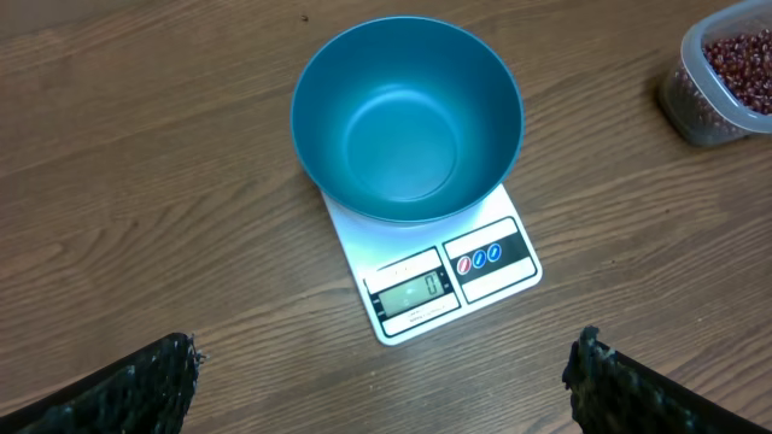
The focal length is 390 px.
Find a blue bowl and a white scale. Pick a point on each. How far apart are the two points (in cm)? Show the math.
Blue bowl: pixel (408, 118), depth ≈ 35.5 cm
White scale: pixel (436, 269), depth ≈ 33.1 cm
Gap across the image ≈ 13.5 cm
Depth gap = 35.5 - 33.1 = 2.4 cm
Total distance = sqrt(gap across the image^2 + depth gap^2) = sqrt(13.5^2 + 2.4^2) = 13.7 cm
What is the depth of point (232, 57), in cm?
41.5
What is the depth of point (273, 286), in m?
0.35
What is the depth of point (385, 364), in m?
0.33
